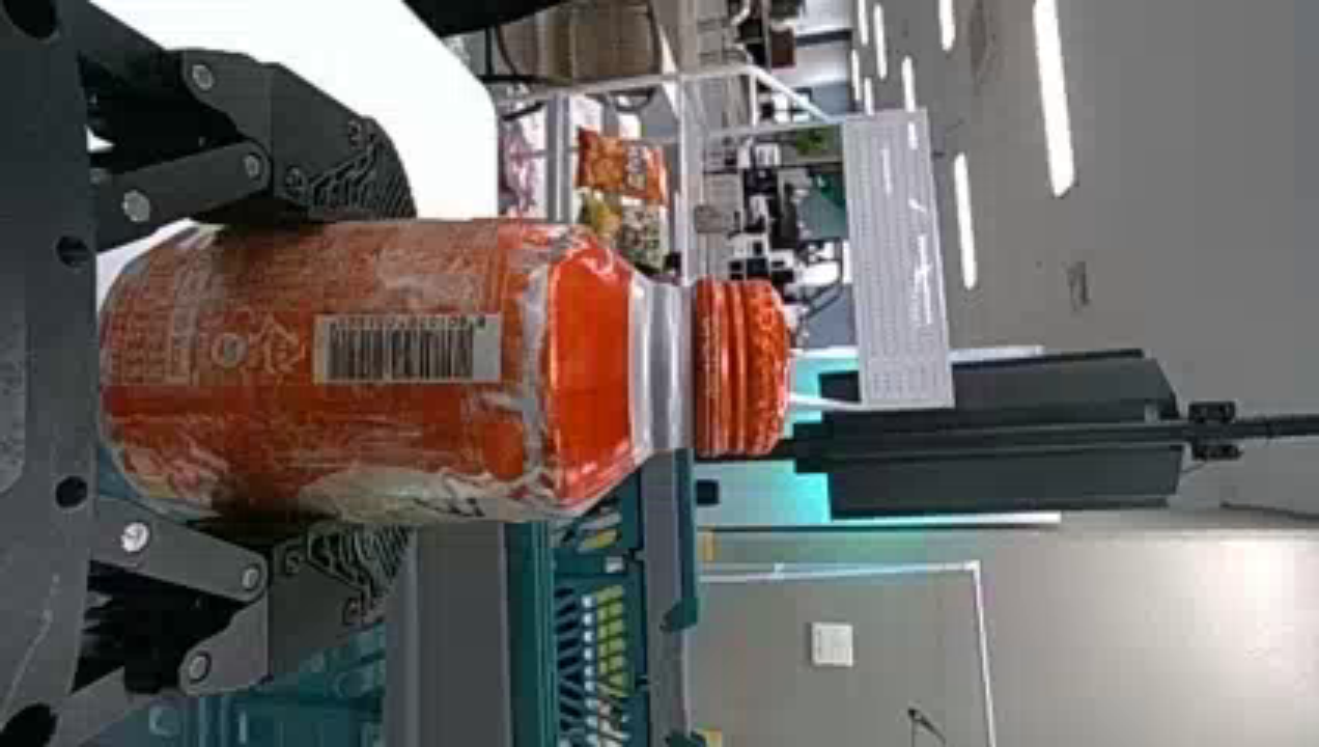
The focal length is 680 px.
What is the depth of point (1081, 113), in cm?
372.7
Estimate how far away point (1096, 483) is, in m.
1.41
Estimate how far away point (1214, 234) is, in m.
2.61
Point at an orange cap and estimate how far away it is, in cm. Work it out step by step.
Pixel: (741, 368)
Edges: (741, 284), (741, 452)
Size in pixels = 452 − 284 = 168 px
Actual size ≈ 3.7 cm
Distance = focal length × actual size ÷ size in pixels = 680 × 3.7 ÷ 168 = 15.0 cm
